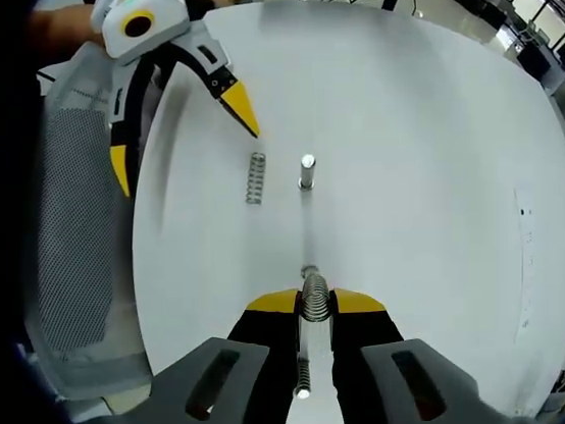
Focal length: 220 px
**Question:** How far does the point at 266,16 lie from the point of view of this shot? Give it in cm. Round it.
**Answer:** ~29 cm

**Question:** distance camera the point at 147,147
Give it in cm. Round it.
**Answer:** ~24 cm

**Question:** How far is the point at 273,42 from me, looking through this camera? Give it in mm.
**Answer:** ~266 mm

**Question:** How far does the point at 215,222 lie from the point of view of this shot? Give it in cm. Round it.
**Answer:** ~22 cm

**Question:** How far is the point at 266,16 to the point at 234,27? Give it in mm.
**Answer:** ~67 mm

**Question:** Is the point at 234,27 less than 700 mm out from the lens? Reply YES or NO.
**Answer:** YES

